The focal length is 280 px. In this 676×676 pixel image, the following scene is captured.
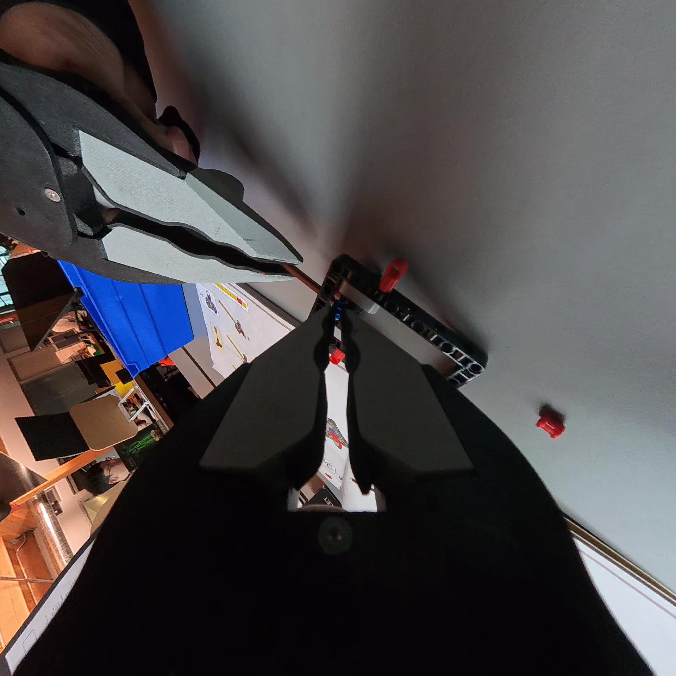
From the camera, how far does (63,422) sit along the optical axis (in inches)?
61.26

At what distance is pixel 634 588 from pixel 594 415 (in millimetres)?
94

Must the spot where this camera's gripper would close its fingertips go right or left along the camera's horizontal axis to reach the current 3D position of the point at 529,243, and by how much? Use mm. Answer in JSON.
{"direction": "right", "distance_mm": 70}

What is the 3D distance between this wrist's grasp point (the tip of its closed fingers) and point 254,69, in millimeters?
137

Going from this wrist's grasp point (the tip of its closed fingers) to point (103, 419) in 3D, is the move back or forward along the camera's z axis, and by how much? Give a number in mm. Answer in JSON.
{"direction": "forward", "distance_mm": 1511}

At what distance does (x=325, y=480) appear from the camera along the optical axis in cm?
34.9

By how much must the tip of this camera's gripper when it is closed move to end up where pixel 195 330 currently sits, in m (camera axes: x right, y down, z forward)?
(-0.229, 0.003, 0.304)

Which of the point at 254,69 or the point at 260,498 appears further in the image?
the point at 254,69

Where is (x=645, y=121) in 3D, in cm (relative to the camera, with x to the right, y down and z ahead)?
(8.1, -5.7, 7.5)

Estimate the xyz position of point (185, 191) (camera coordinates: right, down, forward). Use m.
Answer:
(-0.068, -0.065, 0.126)

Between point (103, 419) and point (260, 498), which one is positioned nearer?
point (260, 498)

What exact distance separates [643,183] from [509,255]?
0.123 feet

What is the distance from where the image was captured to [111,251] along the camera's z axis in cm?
15.0

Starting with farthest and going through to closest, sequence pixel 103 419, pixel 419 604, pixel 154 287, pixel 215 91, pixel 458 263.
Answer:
pixel 103 419 → pixel 154 287 → pixel 215 91 → pixel 458 263 → pixel 419 604

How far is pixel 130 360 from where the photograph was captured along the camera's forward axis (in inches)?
15.89

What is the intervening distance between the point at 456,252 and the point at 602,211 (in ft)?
0.154

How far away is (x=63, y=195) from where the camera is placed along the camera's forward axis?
128mm

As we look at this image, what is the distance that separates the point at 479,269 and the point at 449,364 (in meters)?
0.050

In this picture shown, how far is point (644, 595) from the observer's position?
13.0 centimetres

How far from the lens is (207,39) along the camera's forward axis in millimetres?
165

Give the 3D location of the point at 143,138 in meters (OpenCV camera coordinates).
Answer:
(-0.078, -0.080, 0.114)

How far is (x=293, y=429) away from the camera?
7.3 centimetres

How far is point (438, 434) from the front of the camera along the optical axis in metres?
0.072

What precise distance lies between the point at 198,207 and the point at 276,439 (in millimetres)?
115

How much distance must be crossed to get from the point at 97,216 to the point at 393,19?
0.159 metres

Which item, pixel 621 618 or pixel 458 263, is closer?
pixel 458 263

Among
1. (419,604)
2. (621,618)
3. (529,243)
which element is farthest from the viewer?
(621,618)
